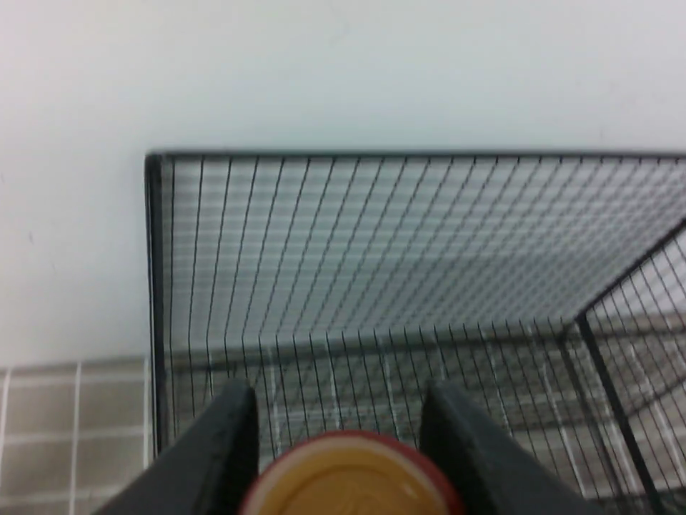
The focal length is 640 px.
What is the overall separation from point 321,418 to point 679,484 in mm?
318

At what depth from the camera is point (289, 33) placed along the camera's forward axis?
0.271 meters

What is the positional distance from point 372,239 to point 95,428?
0.809 ft

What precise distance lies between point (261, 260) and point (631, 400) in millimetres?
383

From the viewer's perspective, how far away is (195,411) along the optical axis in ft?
1.593

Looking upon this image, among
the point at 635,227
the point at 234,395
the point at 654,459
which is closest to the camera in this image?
the point at 234,395

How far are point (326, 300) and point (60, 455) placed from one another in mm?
220

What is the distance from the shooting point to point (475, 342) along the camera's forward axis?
1.917 ft

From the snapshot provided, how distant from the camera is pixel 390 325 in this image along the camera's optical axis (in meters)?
0.552

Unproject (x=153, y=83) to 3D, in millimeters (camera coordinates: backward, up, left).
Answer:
(-281, 76, 83)

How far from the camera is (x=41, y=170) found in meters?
0.314

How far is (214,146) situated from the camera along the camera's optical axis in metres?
0.326

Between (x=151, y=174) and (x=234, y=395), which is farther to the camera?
(x=151, y=174)

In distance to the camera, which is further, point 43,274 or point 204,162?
point 43,274

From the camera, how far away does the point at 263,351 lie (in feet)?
1.724

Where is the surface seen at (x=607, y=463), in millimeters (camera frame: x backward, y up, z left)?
(-554, -175, -224)

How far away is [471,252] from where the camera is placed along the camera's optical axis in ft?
1.553

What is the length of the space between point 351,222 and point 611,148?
0.535ft

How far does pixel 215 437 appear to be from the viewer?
0.299ft

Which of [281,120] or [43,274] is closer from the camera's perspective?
[281,120]

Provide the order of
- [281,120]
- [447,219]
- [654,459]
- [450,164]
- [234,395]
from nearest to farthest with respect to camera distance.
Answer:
[234,395]
[281,120]
[450,164]
[447,219]
[654,459]

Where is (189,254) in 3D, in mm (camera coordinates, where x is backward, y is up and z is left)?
(-400, 2, 96)

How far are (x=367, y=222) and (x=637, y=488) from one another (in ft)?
1.130
